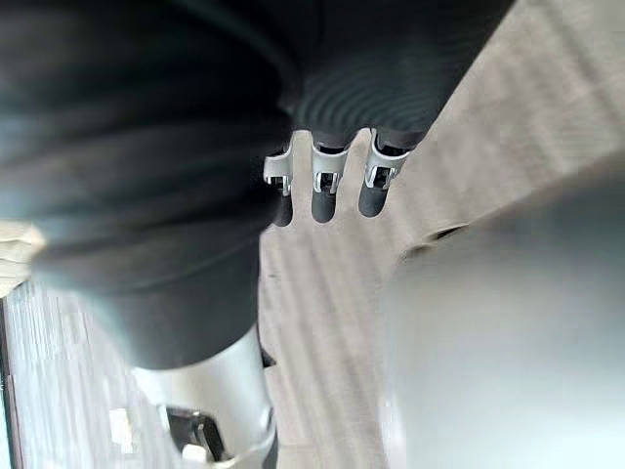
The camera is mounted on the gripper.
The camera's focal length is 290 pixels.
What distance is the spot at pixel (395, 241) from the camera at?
57.5 cm
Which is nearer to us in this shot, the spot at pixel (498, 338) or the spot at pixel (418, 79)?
The spot at pixel (418, 79)
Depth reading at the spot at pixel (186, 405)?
6.4 cm
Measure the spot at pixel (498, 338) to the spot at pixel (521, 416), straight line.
4.0 cm
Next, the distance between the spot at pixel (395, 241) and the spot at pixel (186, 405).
55.1 cm
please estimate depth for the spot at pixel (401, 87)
7.2 cm
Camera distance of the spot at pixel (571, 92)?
44.0 cm
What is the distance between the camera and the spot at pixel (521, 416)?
15.1 cm
